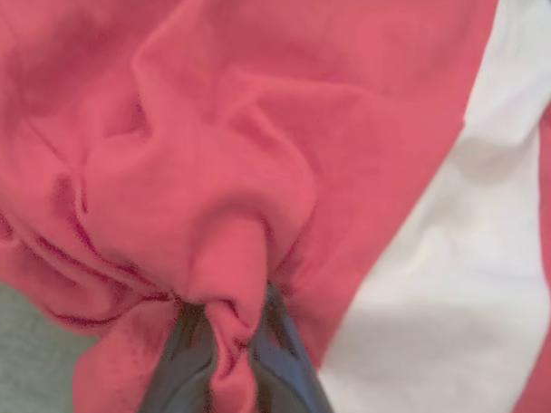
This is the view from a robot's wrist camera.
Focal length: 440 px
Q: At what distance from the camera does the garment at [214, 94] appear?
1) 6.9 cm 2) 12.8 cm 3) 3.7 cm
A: 2) 12.8 cm
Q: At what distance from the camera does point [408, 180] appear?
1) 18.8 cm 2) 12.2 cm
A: 2) 12.2 cm
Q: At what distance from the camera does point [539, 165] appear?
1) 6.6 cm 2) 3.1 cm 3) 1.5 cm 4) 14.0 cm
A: 4) 14.0 cm
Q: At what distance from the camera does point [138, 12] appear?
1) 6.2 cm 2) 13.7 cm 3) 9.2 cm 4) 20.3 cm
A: 2) 13.7 cm
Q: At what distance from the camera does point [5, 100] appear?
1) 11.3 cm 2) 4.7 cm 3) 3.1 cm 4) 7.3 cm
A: 1) 11.3 cm
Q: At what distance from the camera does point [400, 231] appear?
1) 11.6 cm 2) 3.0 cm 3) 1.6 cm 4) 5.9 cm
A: 1) 11.6 cm
